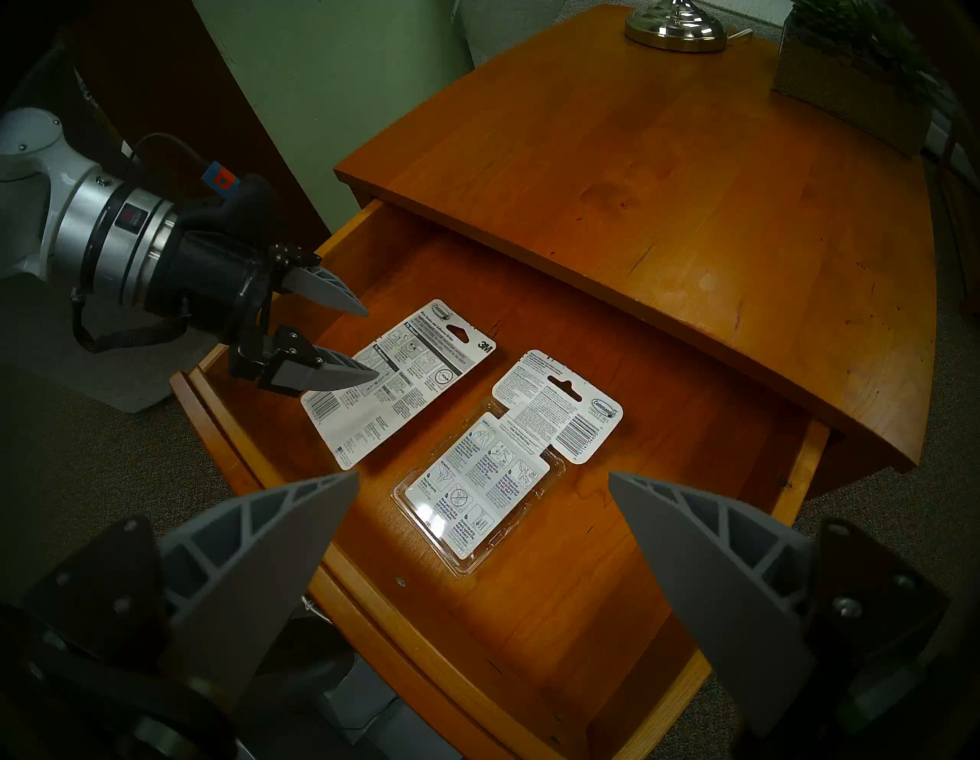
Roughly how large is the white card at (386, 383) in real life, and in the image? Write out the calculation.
Physical size: about 17.0 cm
Edge pixels: (321, 436), (465, 321)
Size in the image = sqrt((465 - 321)^2 + (436 - 321)^2) = 184 px
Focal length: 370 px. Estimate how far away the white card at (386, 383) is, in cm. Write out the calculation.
Distance = focal length * physical size / size in the image = 370 * 17.0 / 184 = 34.2 cm
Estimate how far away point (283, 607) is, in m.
0.07
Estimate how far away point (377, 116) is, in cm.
75.4
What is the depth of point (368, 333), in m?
0.40
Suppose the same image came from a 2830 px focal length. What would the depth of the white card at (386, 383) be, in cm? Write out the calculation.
Distance = focal length * physical size / size in the image = 2830 * 17.0 / 184 = 261.5 cm
